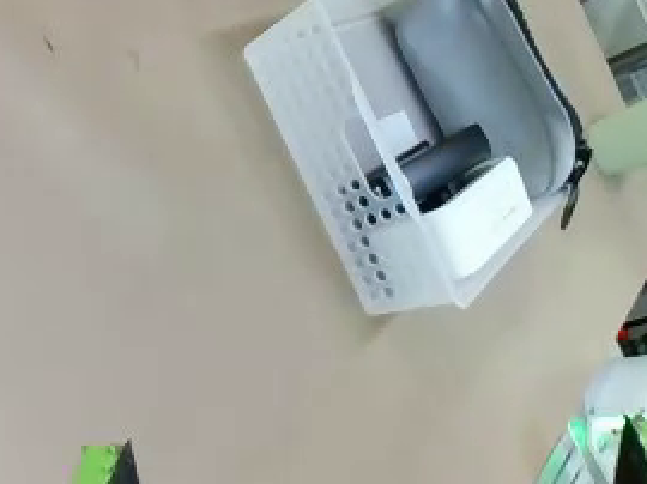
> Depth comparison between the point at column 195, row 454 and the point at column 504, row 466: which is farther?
the point at column 504, row 466
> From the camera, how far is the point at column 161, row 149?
46.9 centimetres
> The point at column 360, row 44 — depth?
65.5 centimetres
